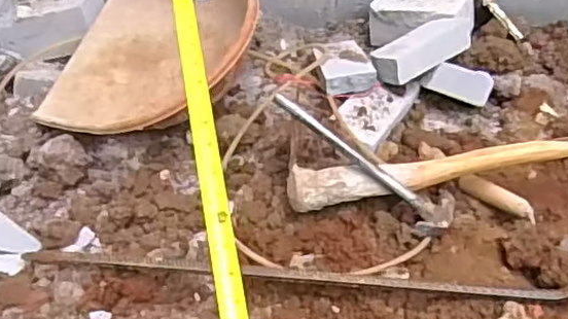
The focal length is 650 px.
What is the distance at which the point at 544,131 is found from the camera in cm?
126.4

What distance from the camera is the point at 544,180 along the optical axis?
1.135m

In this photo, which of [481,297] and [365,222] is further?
[365,222]

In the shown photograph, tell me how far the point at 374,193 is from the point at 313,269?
15.3 cm

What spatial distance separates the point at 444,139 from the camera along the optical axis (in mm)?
1201

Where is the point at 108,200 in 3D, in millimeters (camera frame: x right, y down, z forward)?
(-297, 69, 1130)

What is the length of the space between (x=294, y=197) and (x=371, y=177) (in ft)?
0.403

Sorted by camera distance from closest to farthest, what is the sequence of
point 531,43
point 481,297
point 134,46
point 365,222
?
point 481,297, point 365,222, point 134,46, point 531,43

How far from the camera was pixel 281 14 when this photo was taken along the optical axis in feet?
5.000

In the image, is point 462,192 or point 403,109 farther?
point 403,109

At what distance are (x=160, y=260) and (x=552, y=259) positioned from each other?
560 mm

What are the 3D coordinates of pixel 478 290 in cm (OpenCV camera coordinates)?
(27.2, 18.3, 89.7)

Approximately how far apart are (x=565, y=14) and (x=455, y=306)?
0.987 metres

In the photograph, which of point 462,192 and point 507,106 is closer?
point 462,192

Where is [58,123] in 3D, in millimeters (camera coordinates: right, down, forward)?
(-390, -62, 1154)

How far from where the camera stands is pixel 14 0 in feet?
4.766

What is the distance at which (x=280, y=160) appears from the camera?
1159 millimetres

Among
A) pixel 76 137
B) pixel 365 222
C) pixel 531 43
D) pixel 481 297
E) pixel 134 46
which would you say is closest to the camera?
pixel 481 297

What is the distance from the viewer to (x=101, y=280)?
968 millimetres

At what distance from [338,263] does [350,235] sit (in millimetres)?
62

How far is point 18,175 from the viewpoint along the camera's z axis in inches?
46.26

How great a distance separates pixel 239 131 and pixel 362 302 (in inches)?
15.71

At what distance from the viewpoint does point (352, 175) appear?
39.33 inches
